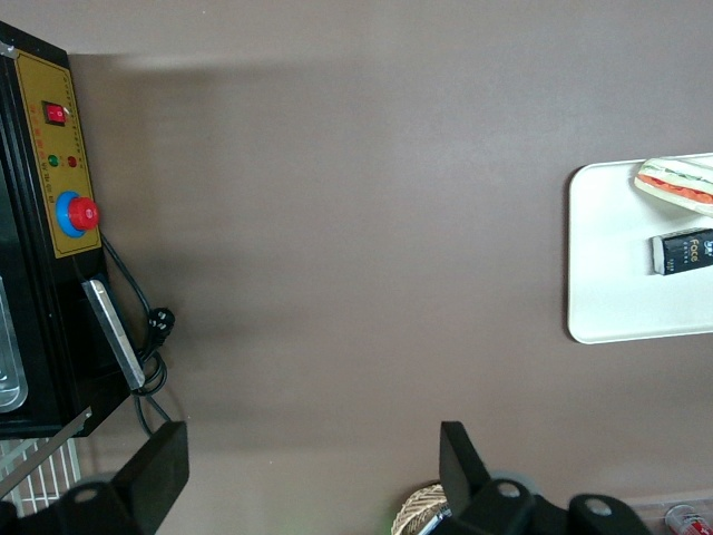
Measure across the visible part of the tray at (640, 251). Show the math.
Actual size ~ 25.6 cm
Edge pixels: (640, 161), (640, 338)
Size in the image = 338 - 161 = 177 px
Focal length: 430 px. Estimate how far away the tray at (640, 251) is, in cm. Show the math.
Distance = focal length * actual size / size in the image = 430 * 25.6 / 177 = 62.2 cm
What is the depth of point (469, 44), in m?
0.549
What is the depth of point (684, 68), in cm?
56.0
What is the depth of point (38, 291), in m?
0.465
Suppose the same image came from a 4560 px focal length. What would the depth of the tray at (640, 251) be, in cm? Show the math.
Distance = focal length * actual size / size in the image = 4560 * 25.6 / 177 = 659.5 cm
